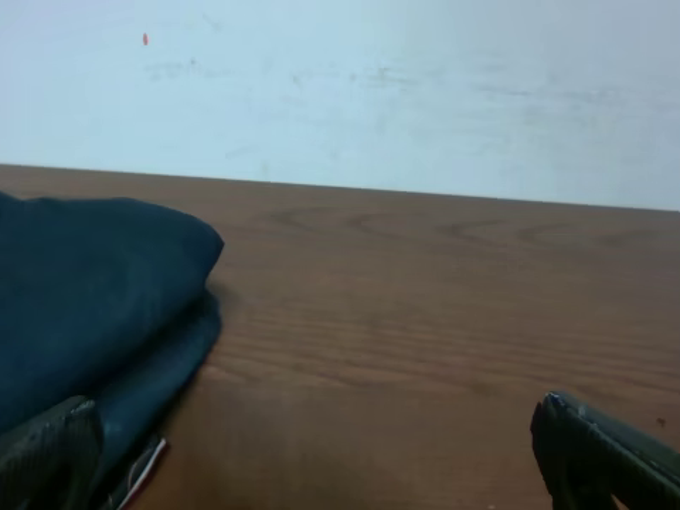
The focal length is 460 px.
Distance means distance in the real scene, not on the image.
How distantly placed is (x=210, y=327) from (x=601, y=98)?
533mm

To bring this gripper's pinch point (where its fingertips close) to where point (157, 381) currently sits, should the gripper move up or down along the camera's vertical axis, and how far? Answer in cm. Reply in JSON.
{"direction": "down", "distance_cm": 3.8}

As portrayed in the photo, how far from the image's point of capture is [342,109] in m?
0.564

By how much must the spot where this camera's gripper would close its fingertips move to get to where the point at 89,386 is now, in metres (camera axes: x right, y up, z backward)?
(-0.111, -0.027, -0.113)

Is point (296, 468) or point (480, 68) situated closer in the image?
point (296, 468)

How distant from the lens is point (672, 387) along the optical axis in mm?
356

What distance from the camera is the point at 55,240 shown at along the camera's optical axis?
10.14 inches

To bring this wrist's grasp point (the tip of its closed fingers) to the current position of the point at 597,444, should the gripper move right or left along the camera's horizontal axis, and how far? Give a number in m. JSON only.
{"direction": "right", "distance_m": 0.048}

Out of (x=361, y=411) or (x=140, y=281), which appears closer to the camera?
(x=140, y=281)

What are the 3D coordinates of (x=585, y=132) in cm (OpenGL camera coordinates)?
(30.8, 15.4, -58.9)

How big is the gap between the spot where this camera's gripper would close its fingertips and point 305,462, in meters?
0.194

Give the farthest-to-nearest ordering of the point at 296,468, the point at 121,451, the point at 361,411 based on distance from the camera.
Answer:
the point at 361,411
the point at 296,468
the point at 121,451

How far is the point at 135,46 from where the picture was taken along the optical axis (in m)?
0.520

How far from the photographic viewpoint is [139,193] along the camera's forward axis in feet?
1.793

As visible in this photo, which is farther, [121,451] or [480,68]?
[480,68]

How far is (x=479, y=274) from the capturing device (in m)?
0.464

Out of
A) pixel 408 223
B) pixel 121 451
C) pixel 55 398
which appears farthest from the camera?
pixel 408 223

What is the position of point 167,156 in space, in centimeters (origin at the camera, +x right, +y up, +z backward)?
(-22.3, 12.7, -58.5)

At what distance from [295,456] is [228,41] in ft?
1.490

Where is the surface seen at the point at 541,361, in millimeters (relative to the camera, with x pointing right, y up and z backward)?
(157, -84, -365)

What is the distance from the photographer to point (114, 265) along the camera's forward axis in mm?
248

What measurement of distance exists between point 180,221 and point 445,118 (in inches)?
15.39

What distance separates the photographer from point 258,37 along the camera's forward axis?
52.1 cm

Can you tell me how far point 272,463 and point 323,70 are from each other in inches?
17.24

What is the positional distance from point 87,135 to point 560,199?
62.7 cm

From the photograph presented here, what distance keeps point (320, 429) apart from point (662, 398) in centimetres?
25.4

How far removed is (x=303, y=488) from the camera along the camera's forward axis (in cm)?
25.5
